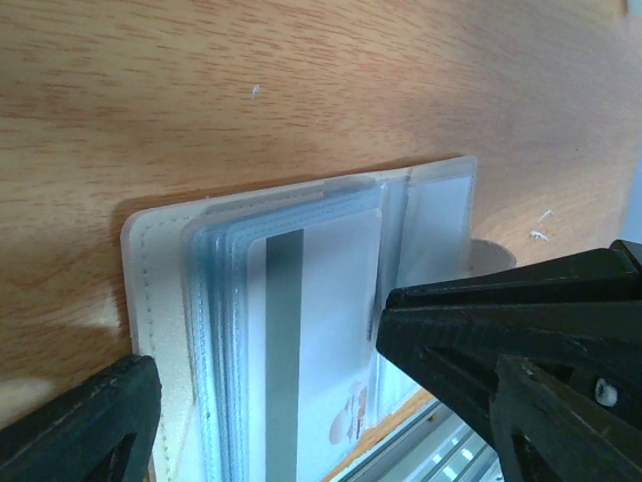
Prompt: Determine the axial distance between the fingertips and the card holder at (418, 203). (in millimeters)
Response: Approximately 84 millimeters.

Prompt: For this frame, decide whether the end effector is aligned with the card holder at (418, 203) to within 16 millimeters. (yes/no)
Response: no

